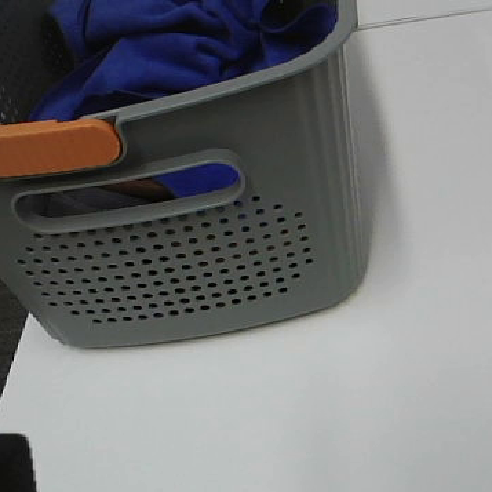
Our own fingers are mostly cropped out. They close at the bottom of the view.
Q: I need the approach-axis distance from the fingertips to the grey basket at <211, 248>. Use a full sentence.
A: The approach depth from the fingertips to the grey basket at <211, 248> is about 10.9 in.
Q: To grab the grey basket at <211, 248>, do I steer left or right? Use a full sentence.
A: Relative to the end effector, the grey basket at <211, 248> falls on the left.
